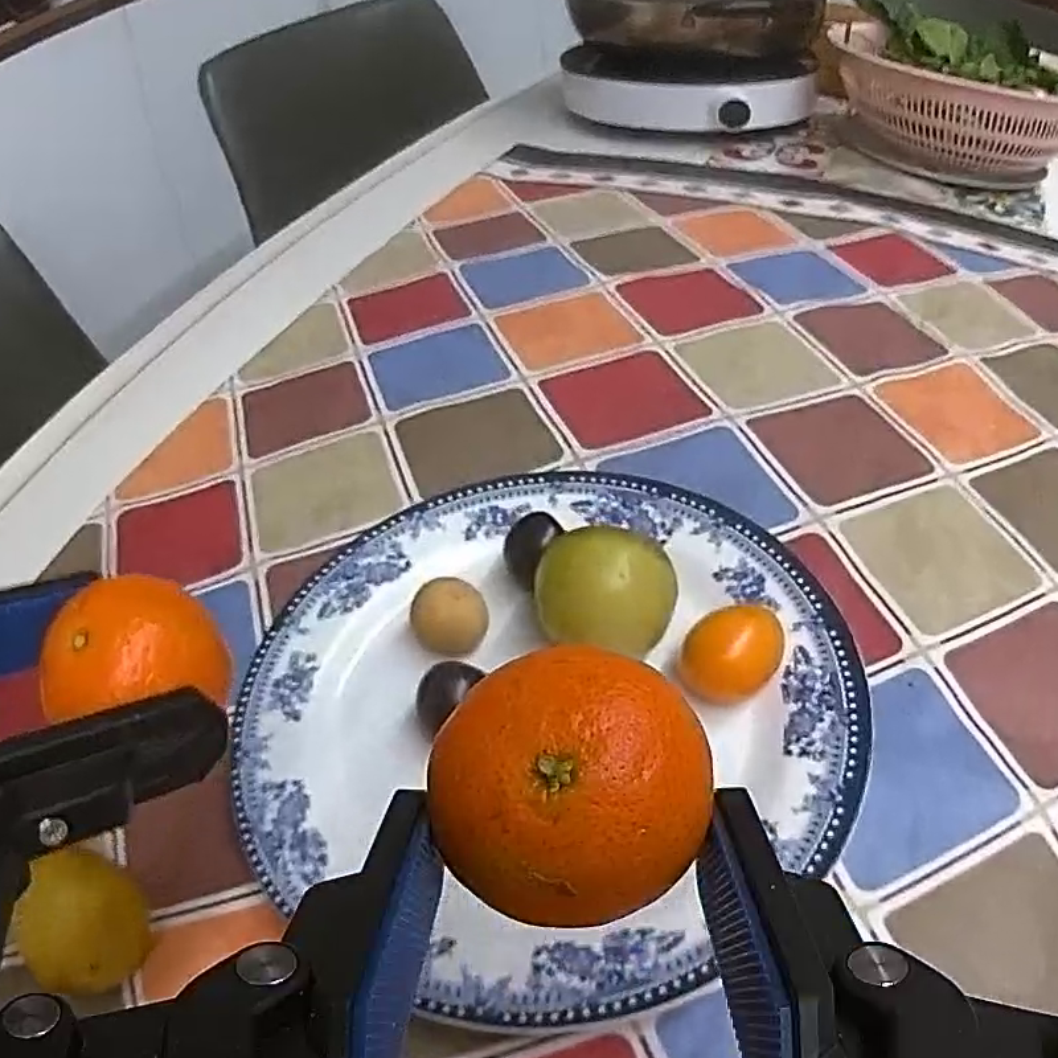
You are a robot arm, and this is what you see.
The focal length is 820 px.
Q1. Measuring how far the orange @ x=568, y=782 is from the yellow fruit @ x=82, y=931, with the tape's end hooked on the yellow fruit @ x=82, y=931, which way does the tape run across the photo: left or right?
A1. right

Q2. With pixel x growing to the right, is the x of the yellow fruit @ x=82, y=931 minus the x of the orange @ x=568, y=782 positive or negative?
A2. negative

